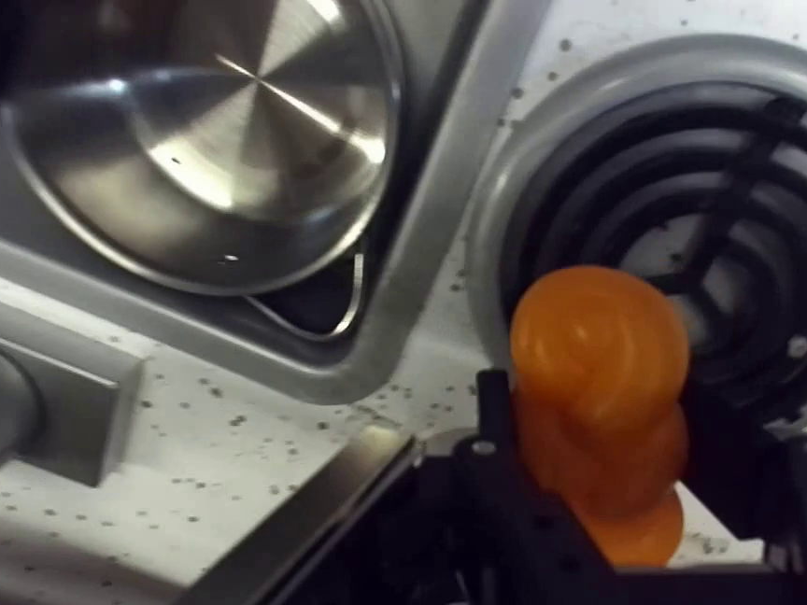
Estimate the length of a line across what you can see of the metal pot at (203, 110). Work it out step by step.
Actual size ≈ 12.1 cm
Edge pixels: (15, 147), (393, 147)
Size in pixels = 393 - 15 = 378 px
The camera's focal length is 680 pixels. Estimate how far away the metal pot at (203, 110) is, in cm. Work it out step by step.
Distance = focal length · actual size / size in pixels = 680 · 12.1 / 378 = 21.8 cm
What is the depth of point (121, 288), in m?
0.234
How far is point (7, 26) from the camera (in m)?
0.204
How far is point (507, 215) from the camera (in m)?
0.203
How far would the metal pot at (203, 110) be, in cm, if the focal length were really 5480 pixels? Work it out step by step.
Distance = focal length · actual size / size in pixels = 5480 · 12.1 / 378 = 175.4 cm
